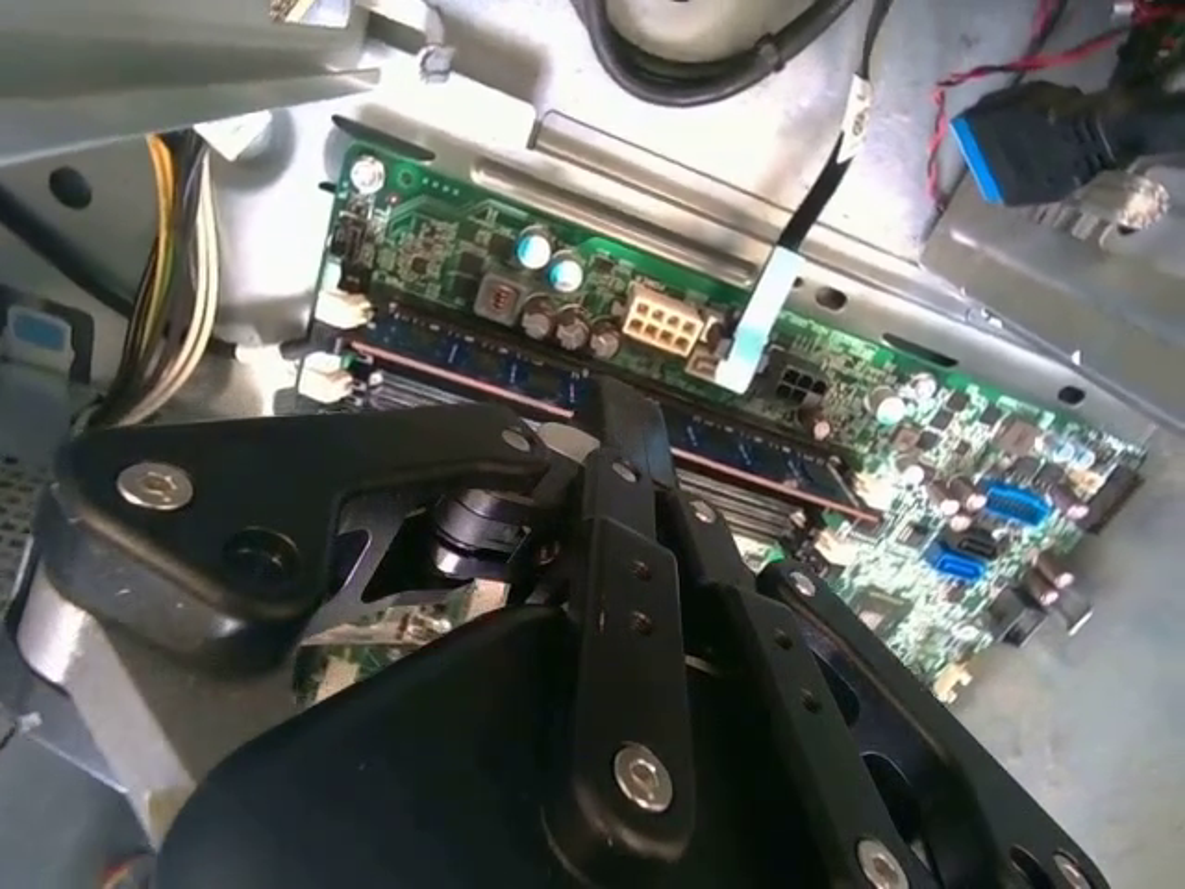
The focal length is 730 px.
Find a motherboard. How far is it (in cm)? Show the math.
Location: (939, 495)
Edge pixels: (322, 267), (1075, 583)
Apparent size = √((1075 − 322)² + (583 − 267)²) = 817 px
True size ≈ 23.9 cm
Depth = focal length × true size ÷ apparent size = 730 × 23.9 ÷ 817 = 21.4 cm
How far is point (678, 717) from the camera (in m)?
0.070
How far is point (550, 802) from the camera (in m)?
0.062
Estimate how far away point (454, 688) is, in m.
0.072
